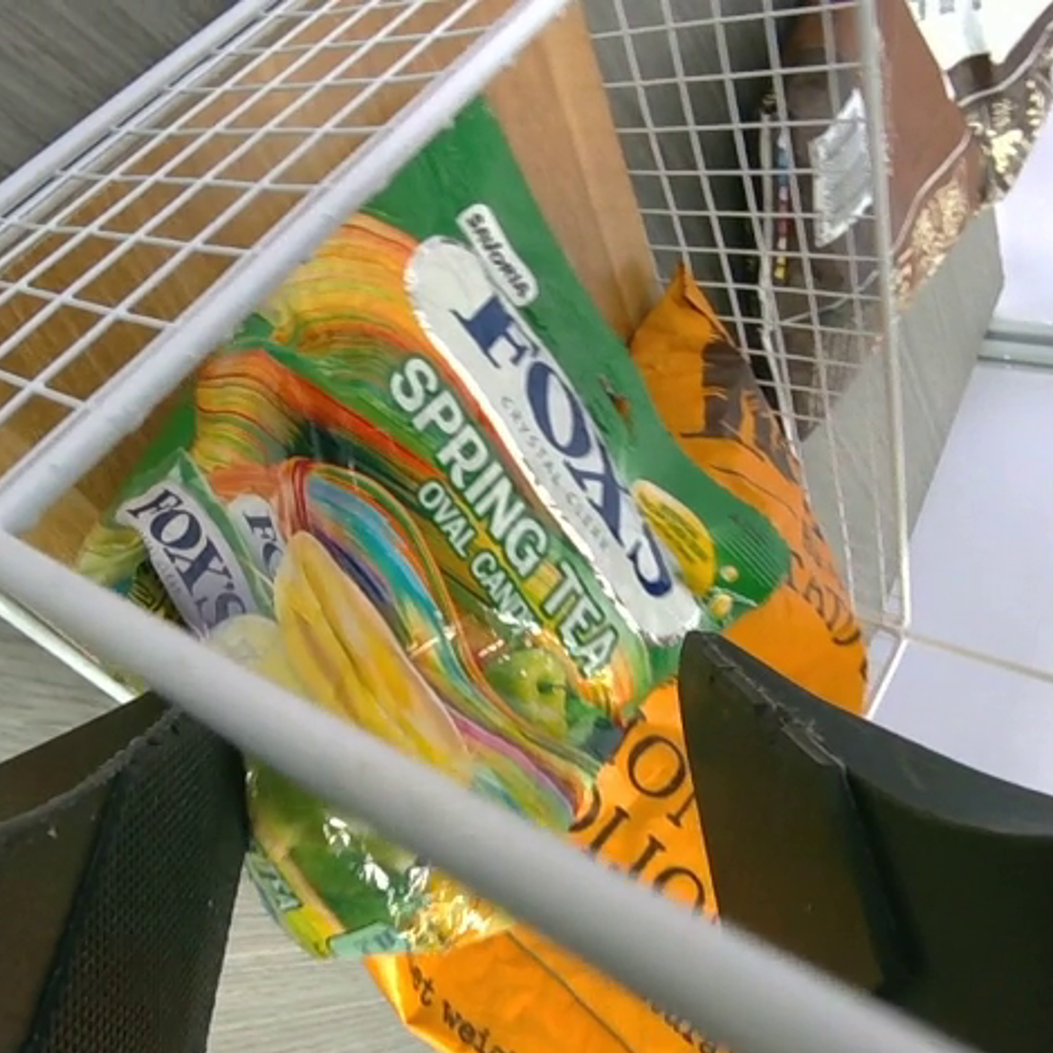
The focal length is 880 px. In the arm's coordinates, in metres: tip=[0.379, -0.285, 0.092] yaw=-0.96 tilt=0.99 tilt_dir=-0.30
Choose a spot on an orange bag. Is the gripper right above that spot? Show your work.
Orange bag: at (506, 1004)
Where the gripper would land: (224, 556)
Offset right in the picture ≈ 0.023 m
Offset up in the picture ≈ -0.107 m
Picture right, in the arm's axes = (cos(yaw), sin(yaw)) = (cos(-0.96), sin(-0.96)) = (0.574, -0.819)
Picture up, in the arm's axes = (-sin(yaw), cos(yaw)) = (0.819, 0.574)
Move = offset right * picture right + offset up * picture up = 0.023 * (0.574, -0.819) + (-0.107) * (0.819, 0.574) = (-0.074, -0.080) m
Goal = tip + move = (0.379, -0.285) + (-0.074, -0.080) = (0.305, -0.365) m
Length of the move = sqrt((-0.074)^2 + (-0.080)^2) = 0.109 m
Lined up (within 0.02 m)? 0.109 >= 0.02, so no
